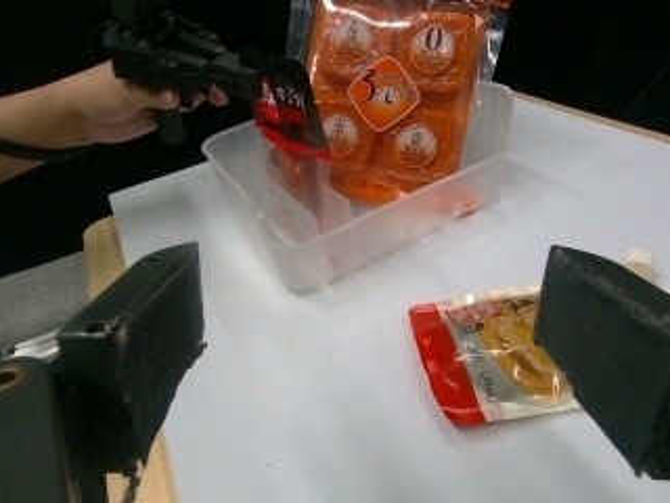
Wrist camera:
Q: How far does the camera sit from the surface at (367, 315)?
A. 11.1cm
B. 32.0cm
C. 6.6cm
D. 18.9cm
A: B.
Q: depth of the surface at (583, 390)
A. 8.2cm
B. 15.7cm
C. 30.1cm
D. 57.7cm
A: A.
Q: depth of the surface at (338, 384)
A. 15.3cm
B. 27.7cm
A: B.
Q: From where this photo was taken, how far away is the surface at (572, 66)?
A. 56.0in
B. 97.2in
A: A.
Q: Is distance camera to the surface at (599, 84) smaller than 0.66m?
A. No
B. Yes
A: A.
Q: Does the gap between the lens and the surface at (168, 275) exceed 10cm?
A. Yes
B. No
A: B.
